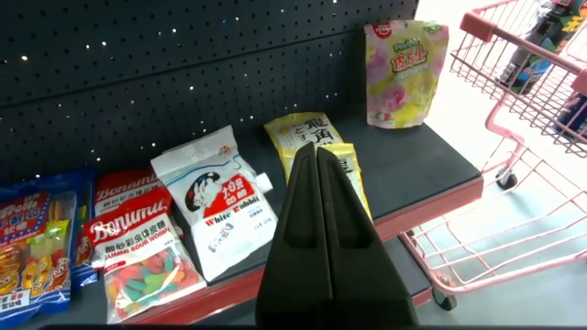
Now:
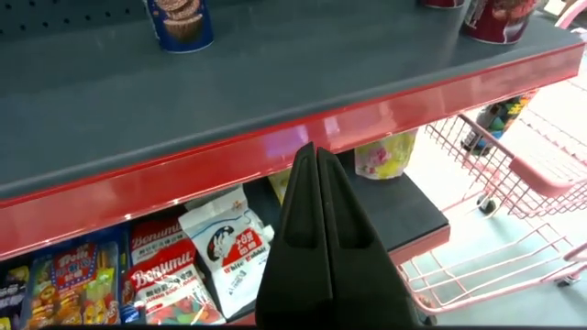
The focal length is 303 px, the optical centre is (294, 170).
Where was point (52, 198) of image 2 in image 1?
out of view
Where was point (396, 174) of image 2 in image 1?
[415, 123]
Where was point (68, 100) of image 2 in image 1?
out of view
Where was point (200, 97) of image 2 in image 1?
out of view
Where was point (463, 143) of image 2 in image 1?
[499, 80]
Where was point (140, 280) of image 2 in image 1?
[100, 234]
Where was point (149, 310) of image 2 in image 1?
[107, 268]
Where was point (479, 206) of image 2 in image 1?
[497, 180]
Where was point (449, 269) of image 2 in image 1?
[469, 245]
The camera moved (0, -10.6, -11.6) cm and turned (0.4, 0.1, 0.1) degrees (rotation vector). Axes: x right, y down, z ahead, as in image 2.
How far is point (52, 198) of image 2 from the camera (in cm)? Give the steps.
Match in image 1: out of view, so can't triangulate
Estimated depth ≈ 21.4 cm
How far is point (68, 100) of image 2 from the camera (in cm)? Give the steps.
Match in image 1: out of view, so can't triangulate
Estimated depth ≈ 28.7 cm
